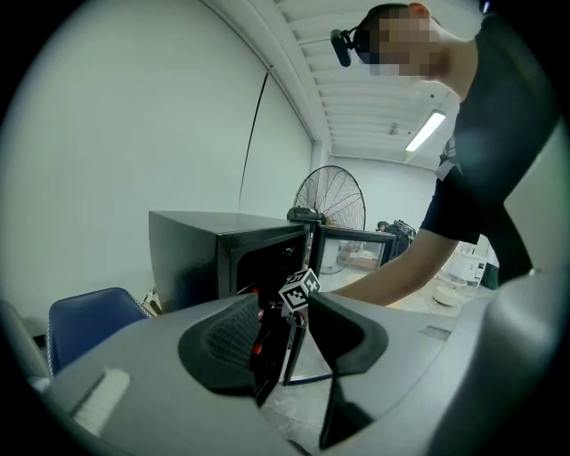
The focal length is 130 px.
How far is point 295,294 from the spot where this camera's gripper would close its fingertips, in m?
0.20

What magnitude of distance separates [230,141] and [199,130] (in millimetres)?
253

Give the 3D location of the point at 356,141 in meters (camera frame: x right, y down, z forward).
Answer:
(1.688, -2.048, 2.633)

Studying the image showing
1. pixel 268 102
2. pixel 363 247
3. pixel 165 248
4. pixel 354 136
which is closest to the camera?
pixel 165 248

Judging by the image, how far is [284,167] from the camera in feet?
5.47

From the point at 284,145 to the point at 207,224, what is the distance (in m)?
1.72

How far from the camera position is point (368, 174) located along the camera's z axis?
9.904 ft

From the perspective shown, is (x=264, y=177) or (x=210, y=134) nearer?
(x=210, y=134)

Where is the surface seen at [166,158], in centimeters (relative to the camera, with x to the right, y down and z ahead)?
(-59.3, -35.1, 50.1)

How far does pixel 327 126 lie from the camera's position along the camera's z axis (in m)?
2.28

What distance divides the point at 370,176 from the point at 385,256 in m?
3.40

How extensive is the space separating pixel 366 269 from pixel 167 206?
3.291ft

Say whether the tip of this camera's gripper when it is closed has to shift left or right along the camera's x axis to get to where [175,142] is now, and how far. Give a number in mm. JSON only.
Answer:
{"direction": "left", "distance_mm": 580}

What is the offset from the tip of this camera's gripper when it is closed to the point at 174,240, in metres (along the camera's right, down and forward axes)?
(-0.193, -0.033, 0.076)

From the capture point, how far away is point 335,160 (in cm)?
329.2

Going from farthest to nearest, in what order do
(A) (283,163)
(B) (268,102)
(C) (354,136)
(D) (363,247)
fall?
(C) (354,136), (A) (283,163), (B) (268,102), (D) (363,247)

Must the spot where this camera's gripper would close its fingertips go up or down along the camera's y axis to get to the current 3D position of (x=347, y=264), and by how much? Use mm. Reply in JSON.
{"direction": "down", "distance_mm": 94}

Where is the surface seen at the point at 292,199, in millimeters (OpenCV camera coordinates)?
(119, -457, 2106)

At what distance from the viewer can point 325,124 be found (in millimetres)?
2180

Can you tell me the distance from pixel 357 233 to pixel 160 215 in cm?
56.7

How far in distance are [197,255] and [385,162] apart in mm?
4192

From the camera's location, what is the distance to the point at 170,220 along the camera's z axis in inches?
7.55

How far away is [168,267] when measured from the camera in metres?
0.21

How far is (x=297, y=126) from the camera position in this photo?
179.8 centimetres

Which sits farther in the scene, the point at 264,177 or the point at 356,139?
the point at 356,139

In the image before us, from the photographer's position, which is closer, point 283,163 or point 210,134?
point 210,134

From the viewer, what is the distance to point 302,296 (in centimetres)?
28.4
